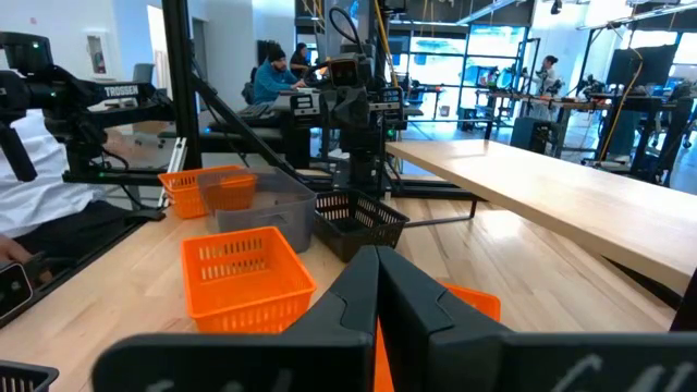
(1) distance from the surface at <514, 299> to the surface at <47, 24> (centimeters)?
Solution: 421.5
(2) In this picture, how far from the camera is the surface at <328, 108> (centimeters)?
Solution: 55.3
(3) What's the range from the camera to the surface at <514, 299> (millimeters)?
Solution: 417
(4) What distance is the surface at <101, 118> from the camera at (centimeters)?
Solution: 72.5
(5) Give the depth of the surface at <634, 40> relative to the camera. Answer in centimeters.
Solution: 357.8
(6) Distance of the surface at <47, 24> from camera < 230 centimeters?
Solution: no
